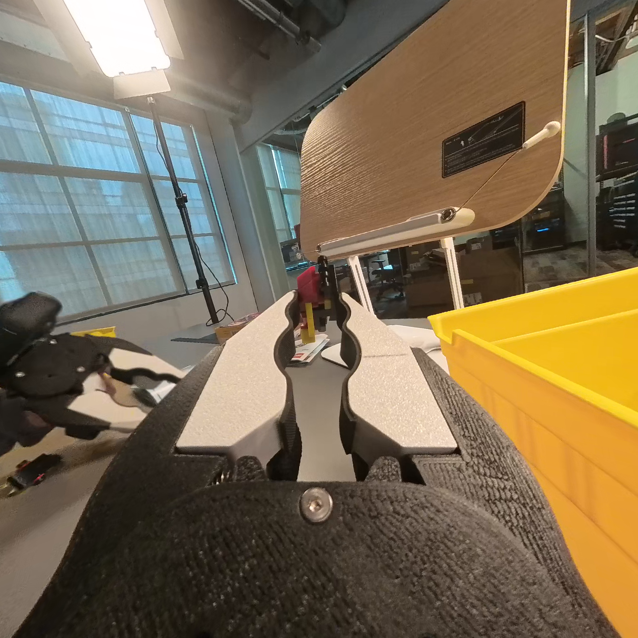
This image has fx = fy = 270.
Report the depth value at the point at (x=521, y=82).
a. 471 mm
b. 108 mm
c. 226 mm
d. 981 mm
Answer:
c
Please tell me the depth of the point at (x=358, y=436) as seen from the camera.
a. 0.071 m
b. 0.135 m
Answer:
a
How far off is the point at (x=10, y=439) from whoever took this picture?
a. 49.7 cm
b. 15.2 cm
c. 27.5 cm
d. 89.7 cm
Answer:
c
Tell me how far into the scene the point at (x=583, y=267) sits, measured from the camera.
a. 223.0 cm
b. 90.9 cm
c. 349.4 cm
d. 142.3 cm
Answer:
c
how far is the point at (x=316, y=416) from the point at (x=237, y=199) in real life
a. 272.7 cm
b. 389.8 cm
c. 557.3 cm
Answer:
b
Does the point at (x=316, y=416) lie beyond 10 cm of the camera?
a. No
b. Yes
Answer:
b
